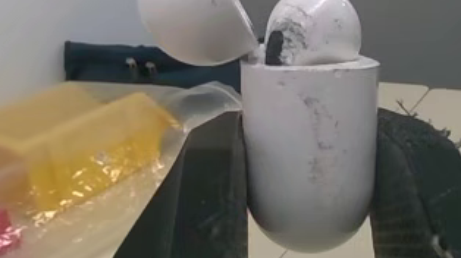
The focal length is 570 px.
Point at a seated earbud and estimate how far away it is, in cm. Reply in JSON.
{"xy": [313, 24], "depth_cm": 8.2}
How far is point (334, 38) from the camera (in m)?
0.083
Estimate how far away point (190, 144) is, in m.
0.085
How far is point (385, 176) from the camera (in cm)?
8.2
